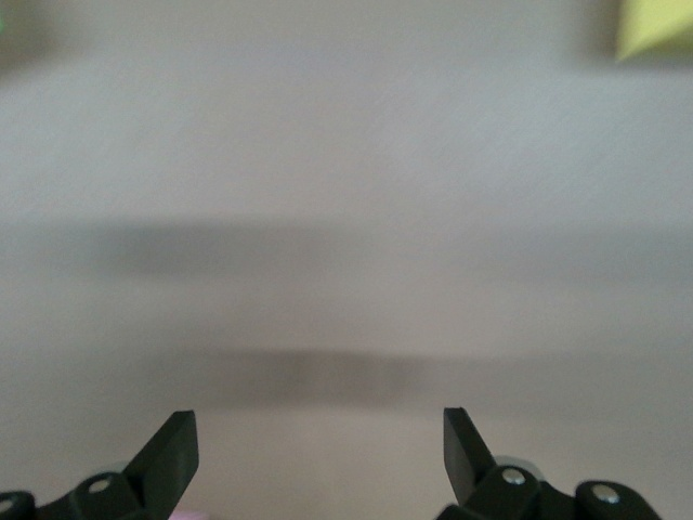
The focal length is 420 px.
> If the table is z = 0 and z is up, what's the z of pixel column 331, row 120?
About 0.0 inches
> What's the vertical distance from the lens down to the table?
About 8.9 inches
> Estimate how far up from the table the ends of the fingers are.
About 2.9 inches
